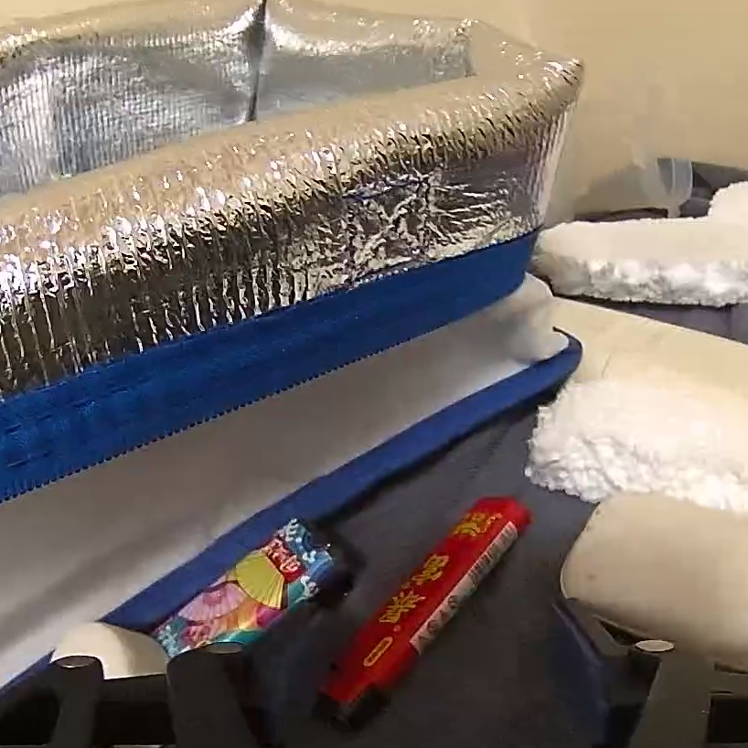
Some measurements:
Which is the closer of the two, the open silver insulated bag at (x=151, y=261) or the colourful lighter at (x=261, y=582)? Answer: The open silver insulated bag is nearer the lens.
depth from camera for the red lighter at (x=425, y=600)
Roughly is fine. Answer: Approximately 7 inches.
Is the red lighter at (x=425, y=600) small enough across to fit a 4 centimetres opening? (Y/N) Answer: Y
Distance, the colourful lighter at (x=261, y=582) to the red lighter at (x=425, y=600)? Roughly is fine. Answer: The distance is about 2 inches.
